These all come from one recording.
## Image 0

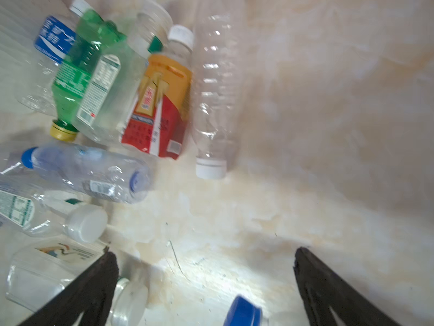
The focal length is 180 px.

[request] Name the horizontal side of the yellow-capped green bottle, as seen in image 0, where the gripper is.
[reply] right
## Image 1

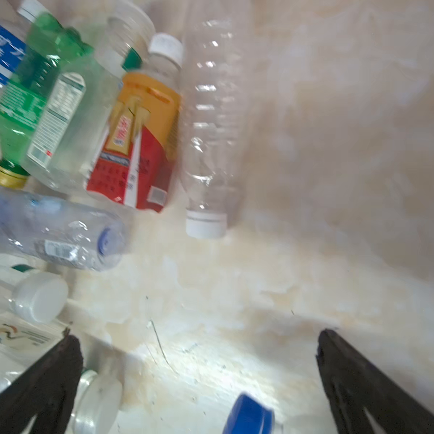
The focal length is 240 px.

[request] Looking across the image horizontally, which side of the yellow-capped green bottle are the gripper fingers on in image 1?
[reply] right
